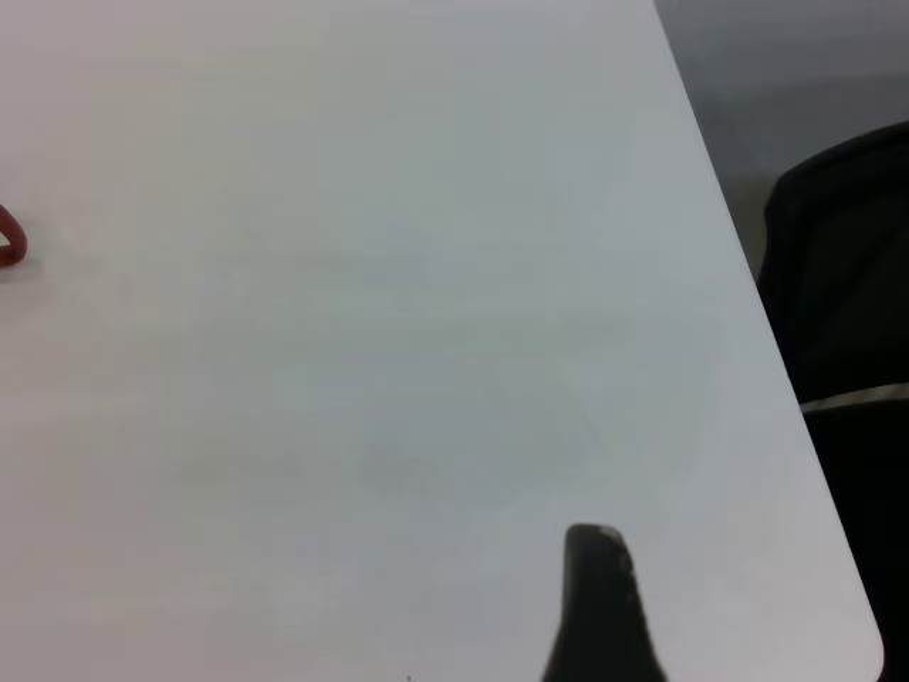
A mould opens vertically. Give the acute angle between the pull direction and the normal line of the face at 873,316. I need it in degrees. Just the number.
60
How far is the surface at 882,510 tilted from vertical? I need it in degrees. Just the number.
86
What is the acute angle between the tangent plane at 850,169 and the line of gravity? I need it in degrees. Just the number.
75
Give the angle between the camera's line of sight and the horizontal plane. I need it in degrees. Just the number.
58
